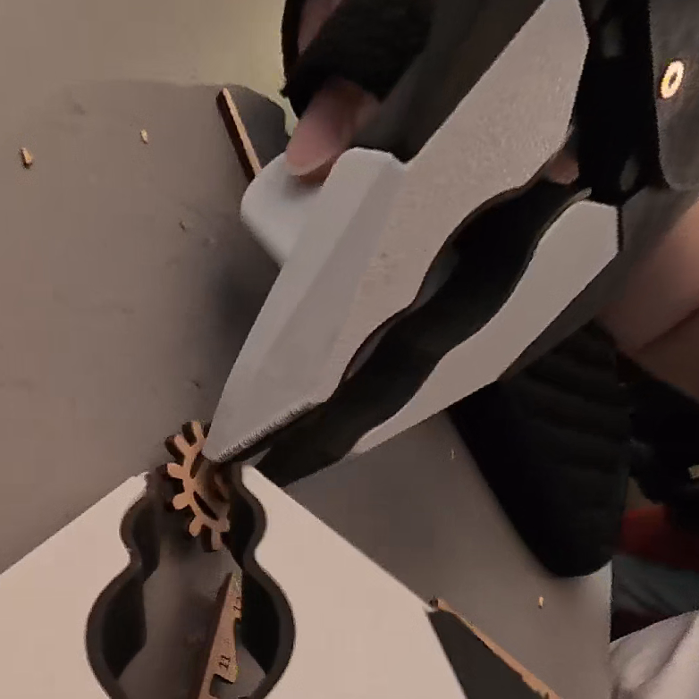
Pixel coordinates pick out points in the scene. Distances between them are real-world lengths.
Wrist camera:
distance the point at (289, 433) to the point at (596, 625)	23.6cm
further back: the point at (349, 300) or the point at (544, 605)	the point at (544, 605)
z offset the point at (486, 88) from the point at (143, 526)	3.5cm
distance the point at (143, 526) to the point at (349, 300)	5.8cm
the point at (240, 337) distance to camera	19.5cm
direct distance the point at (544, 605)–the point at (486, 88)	21.4cm
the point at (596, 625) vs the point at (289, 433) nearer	the point at (289, 433)
